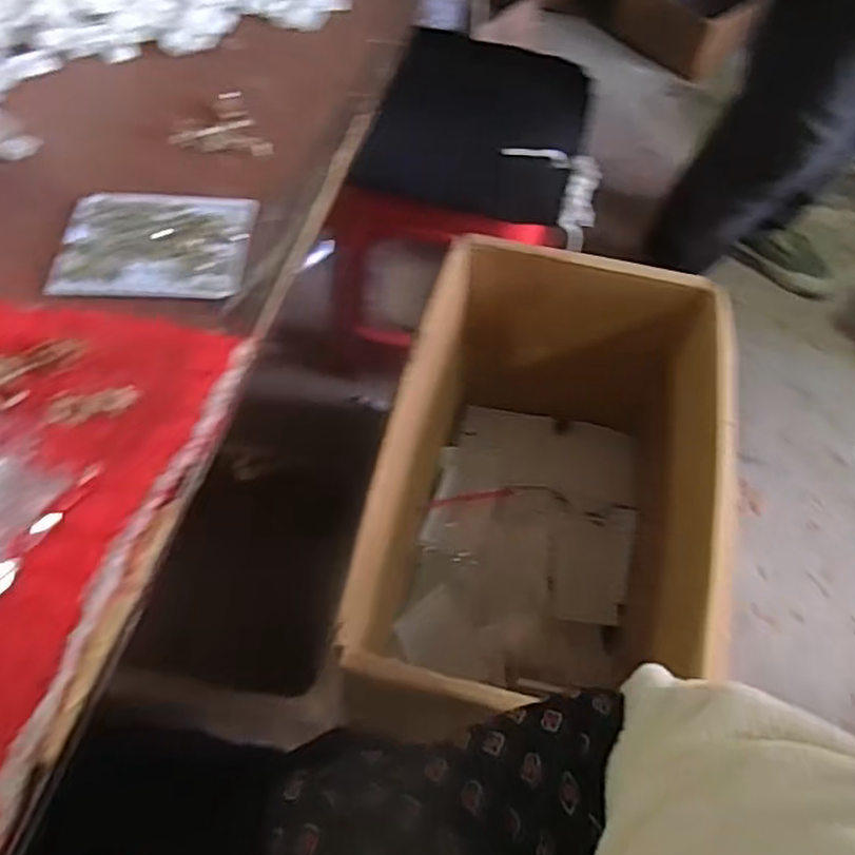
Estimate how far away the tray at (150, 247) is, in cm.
55.4
